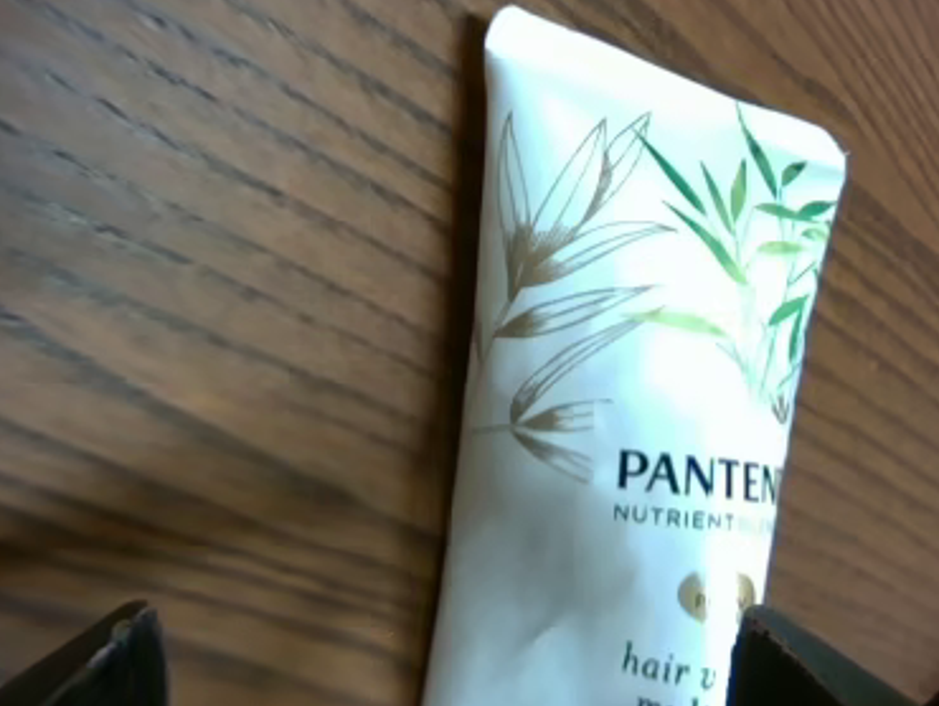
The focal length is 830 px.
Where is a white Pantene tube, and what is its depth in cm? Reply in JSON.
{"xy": [663, 189], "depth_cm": 13.1}
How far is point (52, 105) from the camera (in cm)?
10.1
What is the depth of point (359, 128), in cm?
12.6
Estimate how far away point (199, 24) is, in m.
0.109
